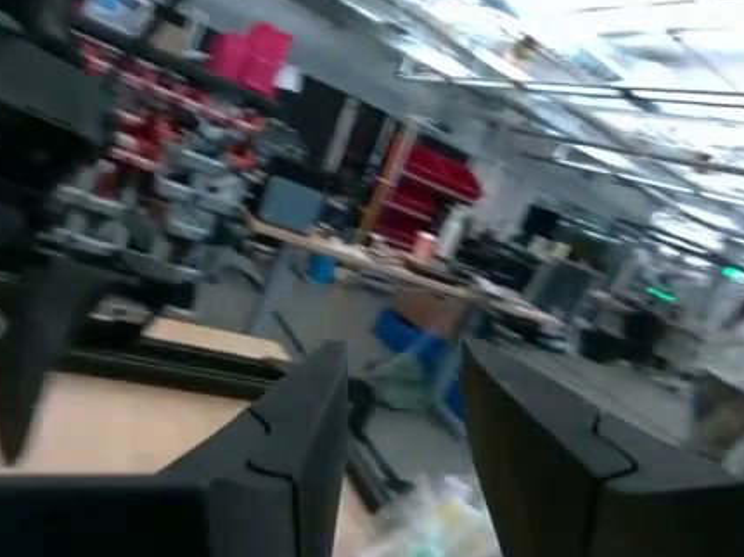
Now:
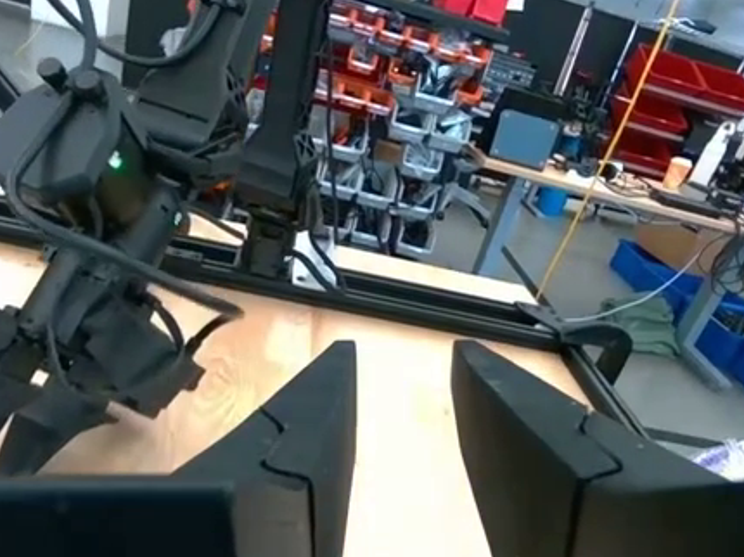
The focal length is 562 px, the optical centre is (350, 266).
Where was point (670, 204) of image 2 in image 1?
[418, 273]
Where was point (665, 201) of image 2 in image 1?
[414, 270]
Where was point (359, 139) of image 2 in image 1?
[123, 193]
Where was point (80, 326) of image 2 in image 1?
moved
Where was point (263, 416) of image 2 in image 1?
on the gripper
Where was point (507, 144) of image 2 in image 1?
[276, 209]
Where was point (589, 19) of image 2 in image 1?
[355, 108]
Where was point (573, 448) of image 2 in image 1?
on the gripper
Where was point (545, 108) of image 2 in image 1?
[313, 179]
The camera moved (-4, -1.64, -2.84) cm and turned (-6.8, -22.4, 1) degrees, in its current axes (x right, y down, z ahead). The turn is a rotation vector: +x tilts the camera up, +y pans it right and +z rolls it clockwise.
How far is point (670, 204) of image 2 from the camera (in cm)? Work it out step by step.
Match in image 1: (418, 273)
Lens distortion: small
Without the rotation = (418, 273) rotated by (6.8, 22.4, -1) degrees = (666, 198)
Parallax in y = 198 - 204 = -6 px, too small to triangulate
Depth by eye ≈ 223.9 cm
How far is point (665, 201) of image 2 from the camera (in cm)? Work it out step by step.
Match in image 1: (414, 270)
Lens distortion: small
Without the rotation = (414, 270) rotated by (6.8, 22.4, -1) degrees = (661, 195)
Parallax in y = 195 - 201 = -6 px, too small to triangulate
Depth by eye ≈ 224.6 cm
